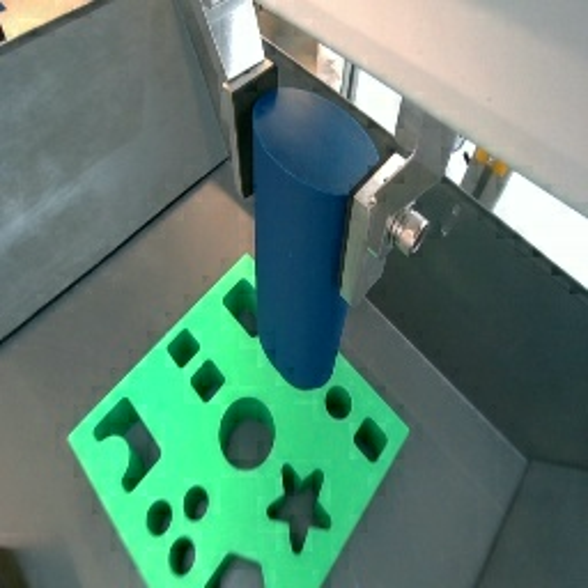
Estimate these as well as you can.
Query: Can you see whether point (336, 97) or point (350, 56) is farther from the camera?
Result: Point (336, 97) is the farther one.
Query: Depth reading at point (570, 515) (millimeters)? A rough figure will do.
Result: I'd say 328 millimeters.
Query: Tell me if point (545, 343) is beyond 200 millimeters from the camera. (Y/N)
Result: Y
